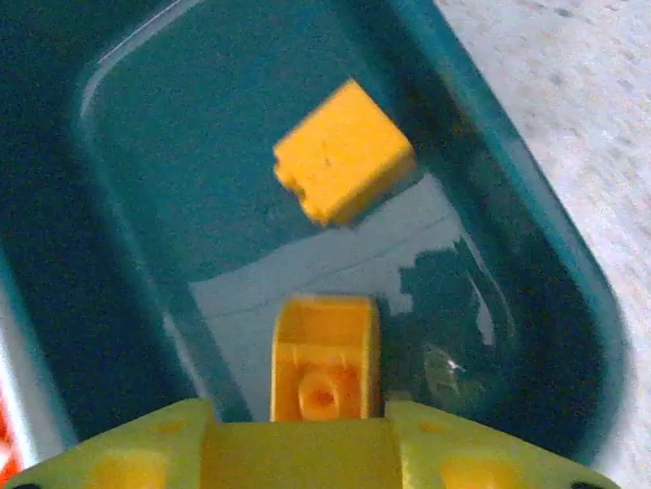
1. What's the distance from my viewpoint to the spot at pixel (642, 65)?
Close to 193 millimeters.
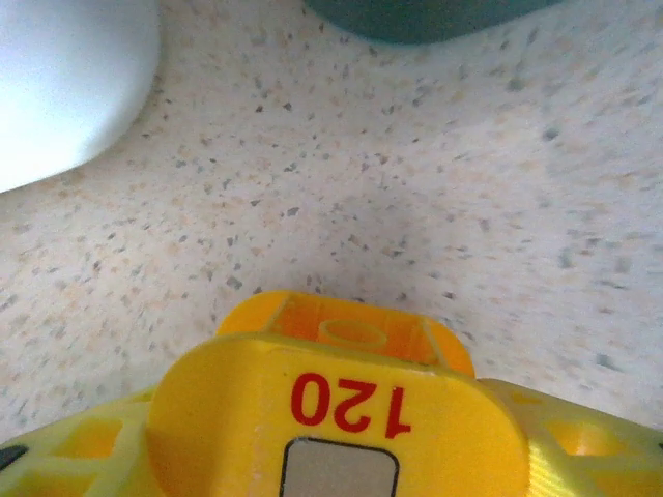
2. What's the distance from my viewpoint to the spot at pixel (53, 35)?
Close to 72 millimeters.
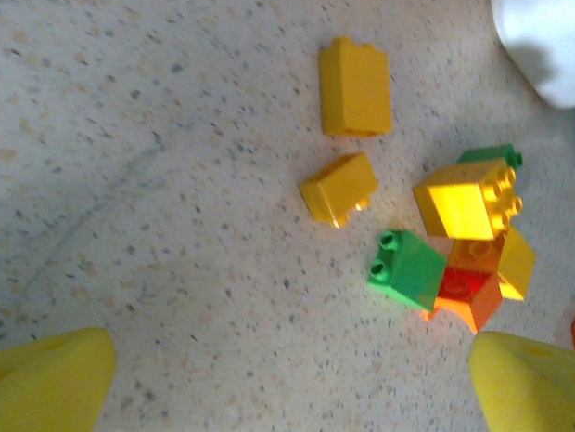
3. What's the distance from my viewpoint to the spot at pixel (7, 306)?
Close to 104 millimeters.
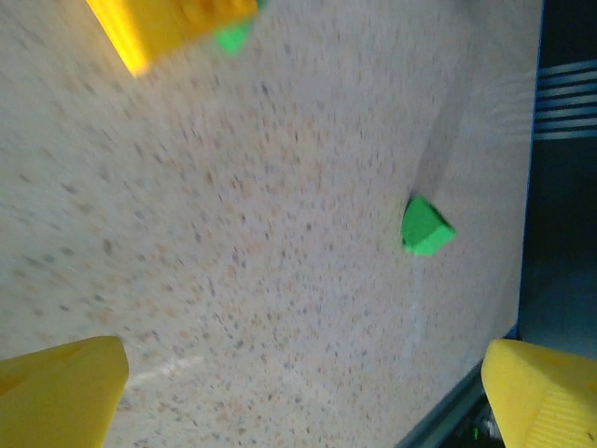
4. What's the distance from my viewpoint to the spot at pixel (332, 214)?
Close to 214 millimeters.
